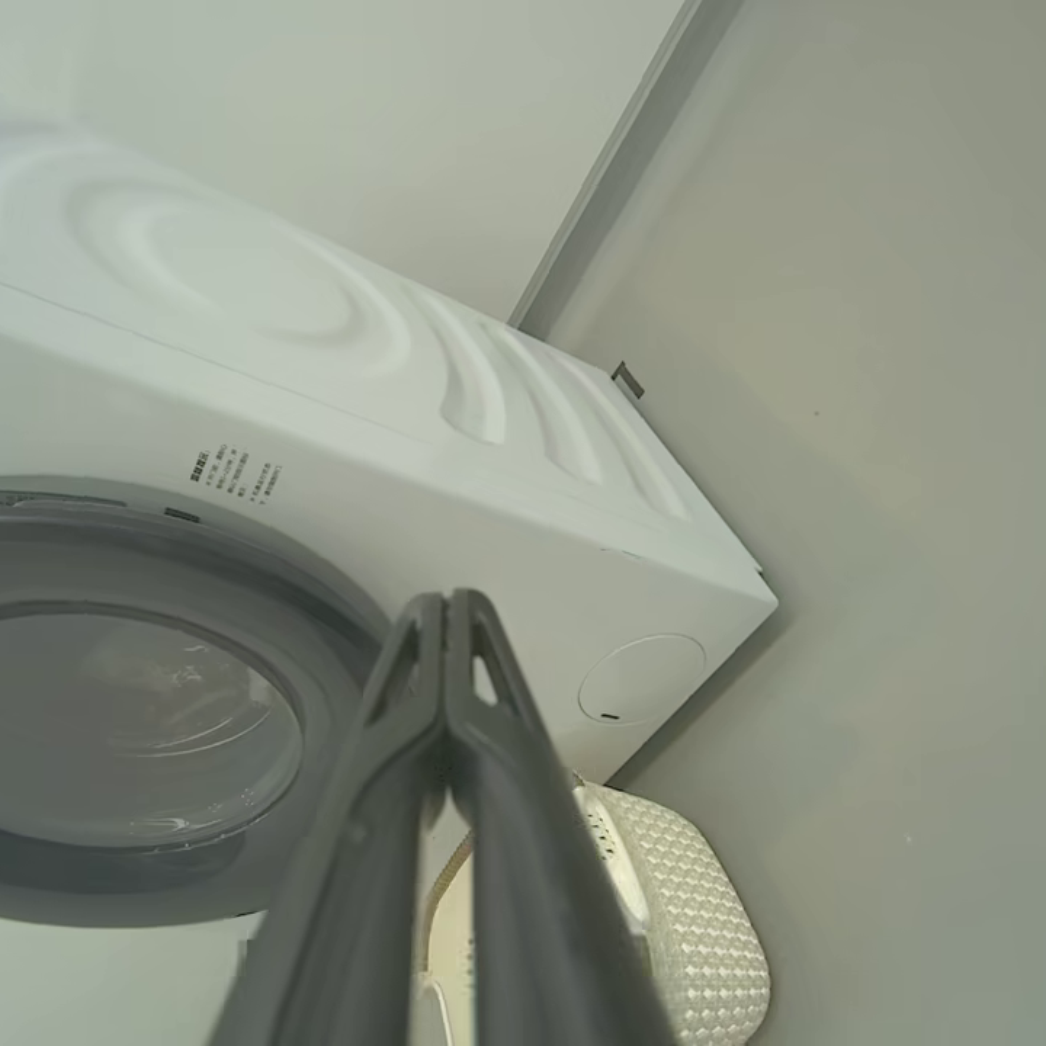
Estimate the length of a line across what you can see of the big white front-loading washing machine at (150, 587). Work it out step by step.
True size ≈ 60.7 cm
Edges: (150, 163), (150, 924)
Size in pixels = 924 − 163 = 761 px
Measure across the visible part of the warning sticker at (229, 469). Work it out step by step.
True size ≈ 4.5 cm
Edges: (197, 458), (276, 487)
Size in pixels = √((276 − 197)² + (487 − 458)²) = 84 px
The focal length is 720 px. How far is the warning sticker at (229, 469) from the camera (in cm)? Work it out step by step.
Depth = focal length × true size / size in pixels = 720 × 4.5 / 84 = 38.6 cm
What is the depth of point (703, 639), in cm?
54.6
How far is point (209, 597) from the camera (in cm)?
40.4
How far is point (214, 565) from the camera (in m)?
0.390
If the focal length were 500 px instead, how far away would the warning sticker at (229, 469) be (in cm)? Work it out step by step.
Depth = focal length × true size / size in pixels = 500 × 4.5 / 84 = 26.8 cm
